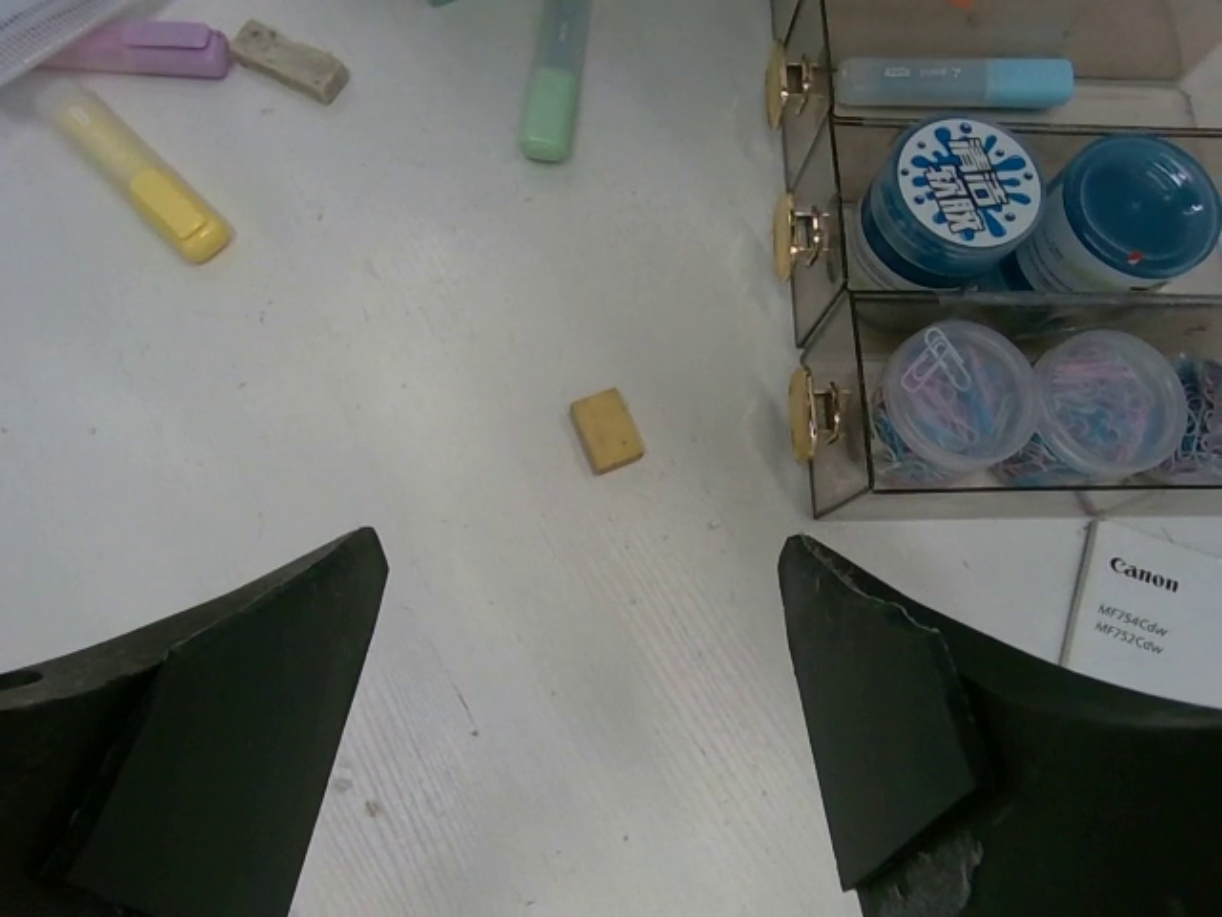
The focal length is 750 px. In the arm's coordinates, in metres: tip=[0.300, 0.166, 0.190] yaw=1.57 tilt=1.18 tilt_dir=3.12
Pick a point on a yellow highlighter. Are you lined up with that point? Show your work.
Yellow highlighter: at (144, 182)
Going straight down, the gripper lands at: (567, 628)
Offset right in the picture: about -0.200 m
Offset up in the picture: about 0.194 m
Picture right, in the arm's axes = (cos(yaw), sin(yaw)) = (cos(1.57), sin(1.57)) = (0.001, 1.000)
Picture up, in the arm's axes = (-sin(yaw), cos(yaw)) = (-1.000, 0.001)
Move = offset right * picture right + offset up * picture up = -0.200 * (0.001, 1.000) + 0.194 * (-1.000, 0.001) = (-0.194, -0.200) m
New position = tip + move = (0.300, 0.166) + (-0.194, -0.200) = (0.106, -0.034) m
Distance to move = sqrt((-0.194)^2 + (-0.200)^2) = 0.279 m
Lined up (within 0.02 m)? 0.279 >= 0.02, so no
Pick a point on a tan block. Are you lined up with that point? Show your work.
Tan block: at (608, 430)
Going straight down, the gripper lands at: (567, 628)
Offset right in the picture: about 0.014 m
Offset up in the picture: about 0.083 m
Picture right, in the arm's axes = (cos(yaw), sin(yaw)) = (cos(1.57), sin(1.57)) = (0.001, 1.000)
Picture up, in the arm's axes = (-sin(yaw), cos(yaw)) = (-1.000, 0.001)
Move = offset right * picture right + offset up * picture up = 0.014 * (0.001, 1.000) + 0.083 * (-1.000, 0.001) = (-0.083, 0.014) m
New position = tip + move = (0.300, 0.166) + (-0.083, 0.014) = (0.217, 0.180) m
Distance to move = sqrt((-0.083)^2 + 0.014^2) = 0.084 m
Lined up (within 0.02 m)? 0.084 >= 0.02, so no
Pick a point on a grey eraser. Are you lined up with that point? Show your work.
Grey eraser: at (293, 63)
Going straight down, the gripper lands at: (567, 628)
Offset right in the picture: about -0.143 m
Offset up in the picture: about 0.267 m
Picture right, in the arm's axes = (cos(yaw), sin(yaw)) = (cos(1.57), sin(1.57)) = (0.001, 1.000)
Picture up, in the arm's axes = (-sin(yaw), cos(yaw)) = (-1.000, 0.001)
Move = offset right * picture right + offset up * picture up = -0.143 * (0.001, 1.000) + 0.267 * (-1.000, 0.001) = (-0.267, -0.143) m
New position = tip + move = (0.300, 0.166) + (-0.267, -0.143) = (0.033, 0.023) m
Distance to move = sqrt((-0.267)^2 + (-0.143)^2) = 0.303 m
Lined up (within 0.02 m)? 0.303 >= 0.02, so no
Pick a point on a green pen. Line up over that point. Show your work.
Green pen: at (556, 86)
Going straight down, the gripper lands at: (567, 628)
Offset right in the picture: about -0.014 m
Offset up in the picture: about 0.256 m
Picture right, in the arm's axes = (cos(yaw), sin(yaw)) = (cos(1.57), sin(1.57)) = (0.001, 1.000)
Picture up, in the arm's axes = (-sin(yaw), cos(yaw)) = (-1.000, 0.001)
Move = offset right * picture right + offset up * picture up = -0.014 * (0.001, 1.000) + 0.256 * (-1.000, 0.001) = (-0.256, -0.014) m
New position = tip + move = (0.300, 0.166) + (-0.256, -0.014) = (0.044, 0.152) m
Distance to move = sqrt((-0.256)^2 + (-0.014)^2) = 0.256 m
Lined up before the move (within 0.02 m)? 0.256 >= 0.02, so no
